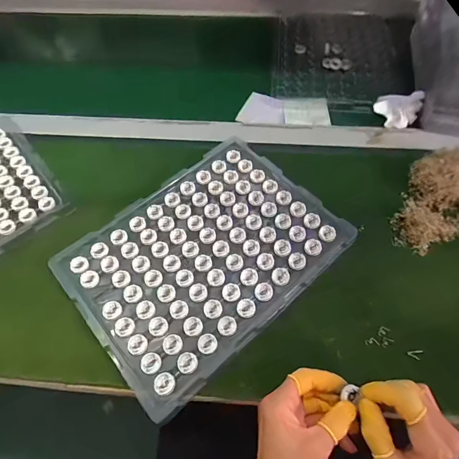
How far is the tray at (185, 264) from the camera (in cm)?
44.9
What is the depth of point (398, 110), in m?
0.55
